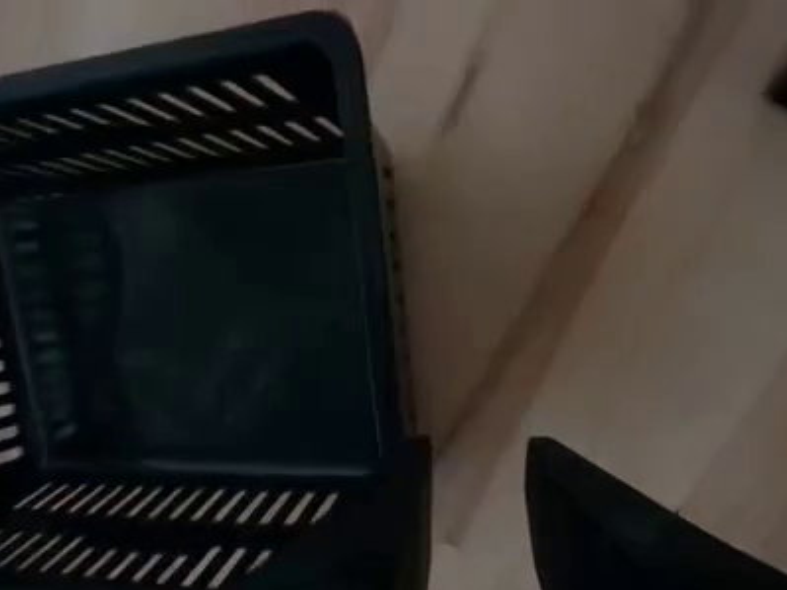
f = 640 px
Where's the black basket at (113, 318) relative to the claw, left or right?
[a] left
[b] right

a

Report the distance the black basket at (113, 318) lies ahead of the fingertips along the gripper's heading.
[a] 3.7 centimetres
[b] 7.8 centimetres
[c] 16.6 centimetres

b

